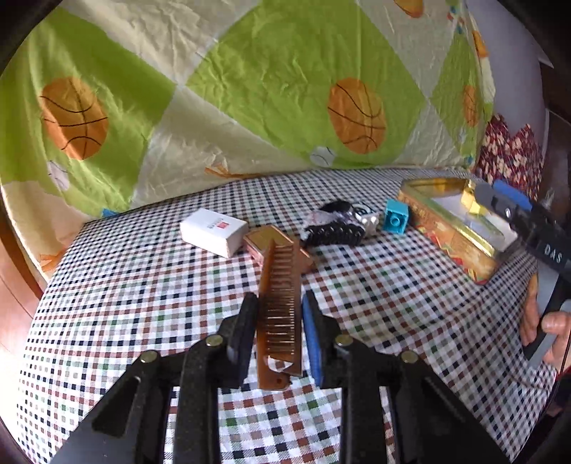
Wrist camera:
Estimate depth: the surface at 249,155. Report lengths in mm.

It's about 373 millimetres away.

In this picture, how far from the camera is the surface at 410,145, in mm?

Close to 443 millimetres.

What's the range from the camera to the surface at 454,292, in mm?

I'd estimate 180 millimetres.

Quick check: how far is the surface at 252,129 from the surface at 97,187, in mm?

That's roughly 287 millimetres.

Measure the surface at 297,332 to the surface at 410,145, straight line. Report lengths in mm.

They're about 554 millimetres apart.

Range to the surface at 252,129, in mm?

Its depth is about 336 millimetres.

